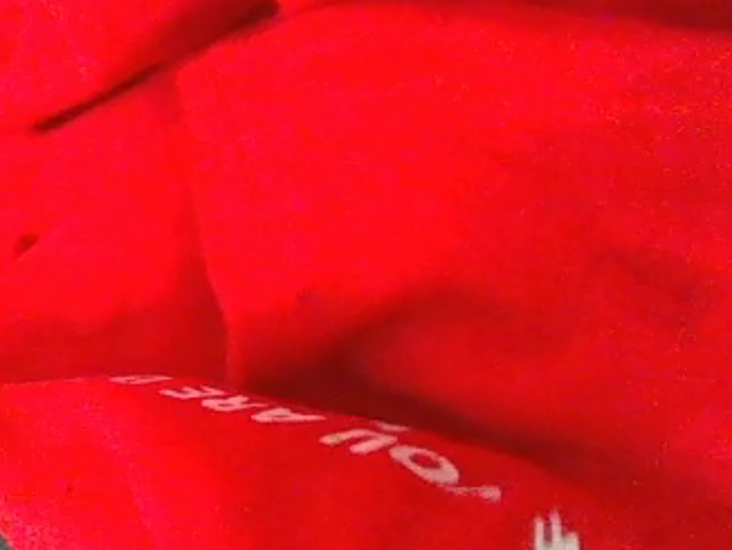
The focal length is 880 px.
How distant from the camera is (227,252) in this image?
123 millimetres

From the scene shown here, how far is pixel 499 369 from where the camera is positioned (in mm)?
115

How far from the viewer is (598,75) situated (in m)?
0.101

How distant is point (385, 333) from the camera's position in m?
0.120

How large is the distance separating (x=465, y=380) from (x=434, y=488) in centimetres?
2.9

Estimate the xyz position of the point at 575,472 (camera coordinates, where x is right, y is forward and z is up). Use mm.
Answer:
(27, 115, -26)

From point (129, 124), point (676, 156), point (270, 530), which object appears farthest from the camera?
point (129, 124)

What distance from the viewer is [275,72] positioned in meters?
0.115

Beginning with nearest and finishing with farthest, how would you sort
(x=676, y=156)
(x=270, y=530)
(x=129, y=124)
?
(x=270, y=530) → (x=676, y=156) → (x=129, y=124)

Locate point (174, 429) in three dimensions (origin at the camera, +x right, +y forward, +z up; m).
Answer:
(-0.021, 0.096, -0.017)

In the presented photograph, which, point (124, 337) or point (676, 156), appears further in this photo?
point (124, 337)

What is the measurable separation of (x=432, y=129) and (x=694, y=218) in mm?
32

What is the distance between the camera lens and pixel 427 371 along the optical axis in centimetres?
11.8

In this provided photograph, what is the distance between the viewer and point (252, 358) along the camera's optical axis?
0.125 meters

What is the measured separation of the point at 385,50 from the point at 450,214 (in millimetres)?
21

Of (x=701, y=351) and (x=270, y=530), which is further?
(x=701, y=351)

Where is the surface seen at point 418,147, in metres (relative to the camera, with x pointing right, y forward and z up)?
(0.006, 0.111, 0.016)

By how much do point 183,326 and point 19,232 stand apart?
3.4 cm

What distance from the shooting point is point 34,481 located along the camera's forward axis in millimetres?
103

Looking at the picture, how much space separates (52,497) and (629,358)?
72 mm

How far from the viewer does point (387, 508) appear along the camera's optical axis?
0.085 m

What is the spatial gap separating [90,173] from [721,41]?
90 mm

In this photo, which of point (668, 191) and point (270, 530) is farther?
point (668, 191)
